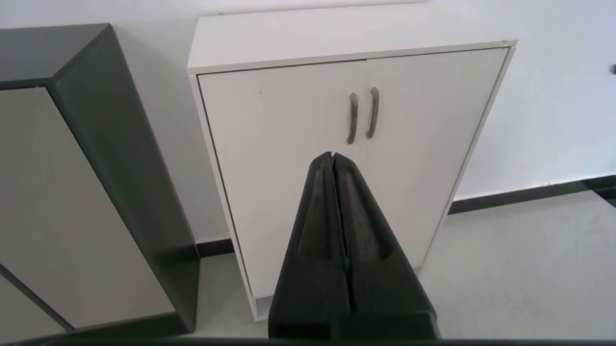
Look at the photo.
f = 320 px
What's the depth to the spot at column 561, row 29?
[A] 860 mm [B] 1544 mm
A
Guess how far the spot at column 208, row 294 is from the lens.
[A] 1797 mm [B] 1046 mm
B
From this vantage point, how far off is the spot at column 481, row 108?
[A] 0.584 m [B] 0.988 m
A
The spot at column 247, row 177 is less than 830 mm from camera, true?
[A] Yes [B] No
A
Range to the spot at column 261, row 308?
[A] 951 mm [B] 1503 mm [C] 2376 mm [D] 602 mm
A
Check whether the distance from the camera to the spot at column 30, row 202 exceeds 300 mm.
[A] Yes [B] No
A
